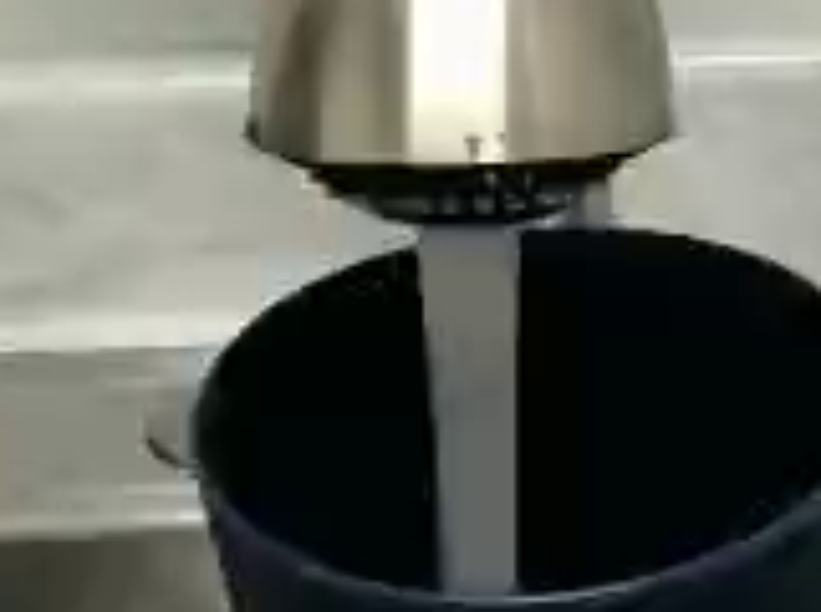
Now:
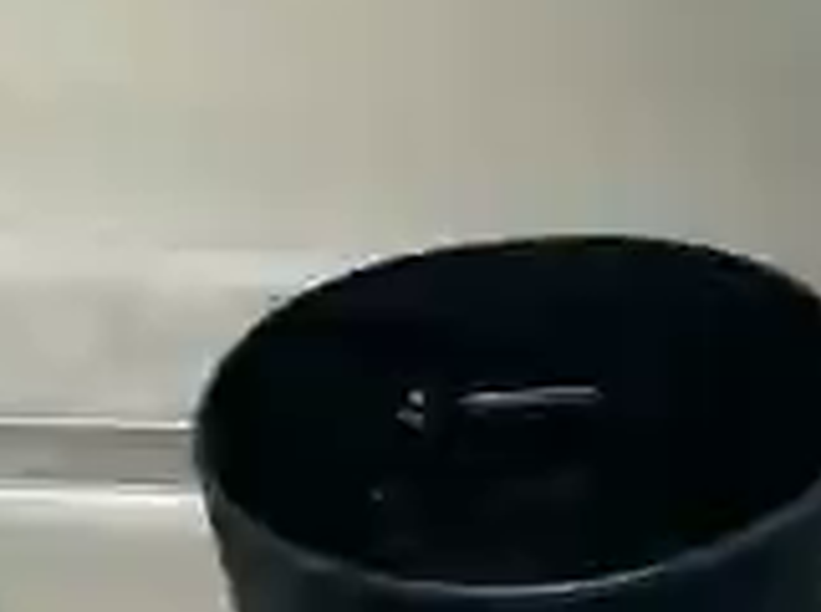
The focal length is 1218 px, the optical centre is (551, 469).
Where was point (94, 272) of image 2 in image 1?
out of view
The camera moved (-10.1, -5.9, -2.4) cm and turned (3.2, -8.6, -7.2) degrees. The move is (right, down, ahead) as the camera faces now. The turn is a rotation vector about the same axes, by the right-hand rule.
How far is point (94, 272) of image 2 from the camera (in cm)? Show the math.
Same point in image 1: out of view, so can't triangulate
Depth ≈ 50.3 cm
